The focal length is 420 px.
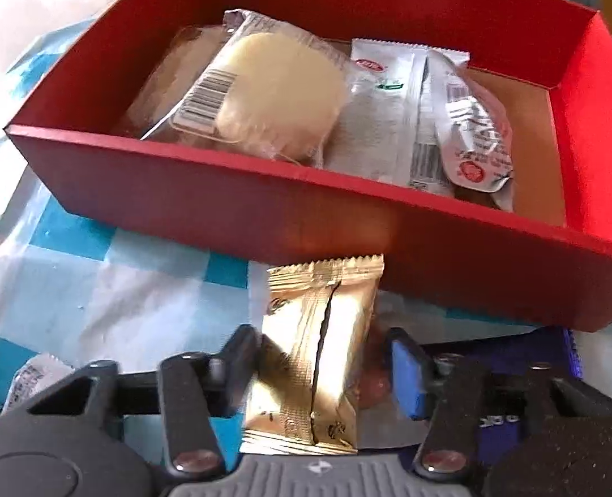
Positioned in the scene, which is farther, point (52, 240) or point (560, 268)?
point (52, 240)

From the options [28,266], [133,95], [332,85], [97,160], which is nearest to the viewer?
[97,160]

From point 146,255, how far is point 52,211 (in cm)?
7.3

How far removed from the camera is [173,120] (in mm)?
154

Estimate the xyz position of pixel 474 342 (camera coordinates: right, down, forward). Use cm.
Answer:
(7.1, 4.0, 16.6)

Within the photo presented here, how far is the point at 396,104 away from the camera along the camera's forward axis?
0.20 metres

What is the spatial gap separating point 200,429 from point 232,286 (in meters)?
0.12

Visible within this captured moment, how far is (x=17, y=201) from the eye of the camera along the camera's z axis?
0.21 meters

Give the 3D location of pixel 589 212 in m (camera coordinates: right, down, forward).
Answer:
(0.145, -0.018, 0.181)

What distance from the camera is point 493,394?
83 mm

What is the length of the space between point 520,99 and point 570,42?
0.182ft

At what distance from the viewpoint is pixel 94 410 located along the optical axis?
6.7 cm

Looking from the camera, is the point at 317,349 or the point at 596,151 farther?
the point at 596,151

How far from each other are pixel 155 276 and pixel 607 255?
0.19 metres

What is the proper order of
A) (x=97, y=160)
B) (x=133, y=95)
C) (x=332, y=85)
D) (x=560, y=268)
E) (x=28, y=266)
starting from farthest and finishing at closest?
(x=133, y=95) > (x=28, y=266) > (x=332, y=85) > (x=97, y=160) > (x=560, y=268)

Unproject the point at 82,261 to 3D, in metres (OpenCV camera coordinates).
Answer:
(-0.116, 0.007, 0.197)

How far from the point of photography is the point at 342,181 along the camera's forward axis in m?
0.12

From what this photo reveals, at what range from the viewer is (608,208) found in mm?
164

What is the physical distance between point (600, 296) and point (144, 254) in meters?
0.20

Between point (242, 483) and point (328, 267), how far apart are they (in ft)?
0.34

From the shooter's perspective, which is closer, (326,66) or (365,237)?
(365,237)

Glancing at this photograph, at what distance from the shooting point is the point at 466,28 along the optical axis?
0.741 ft

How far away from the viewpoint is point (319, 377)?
131 mm
